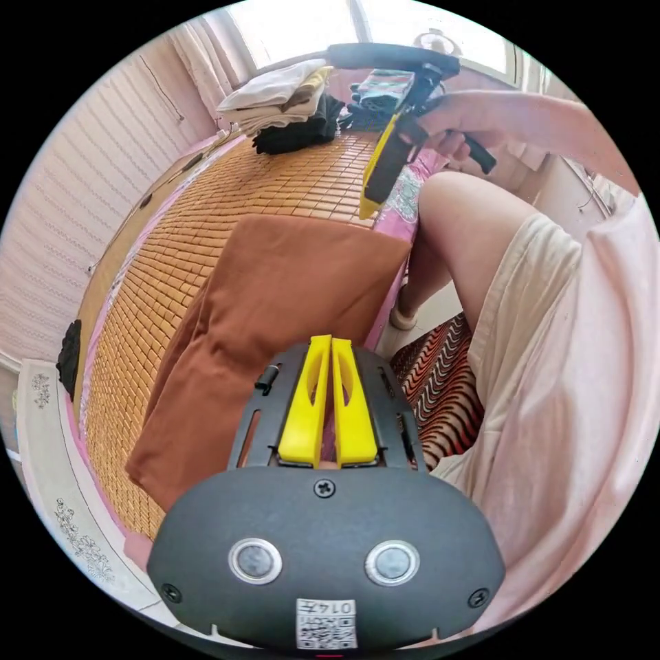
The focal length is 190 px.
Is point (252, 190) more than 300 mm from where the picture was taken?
Yes

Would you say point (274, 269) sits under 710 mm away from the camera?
Yes

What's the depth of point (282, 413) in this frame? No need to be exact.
Approx. 72 mm

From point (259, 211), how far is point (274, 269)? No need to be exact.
Approx. 238 mm

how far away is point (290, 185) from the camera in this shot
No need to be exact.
Approx. 407 mm

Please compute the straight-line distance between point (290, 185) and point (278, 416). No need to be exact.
Approx. 550 mm

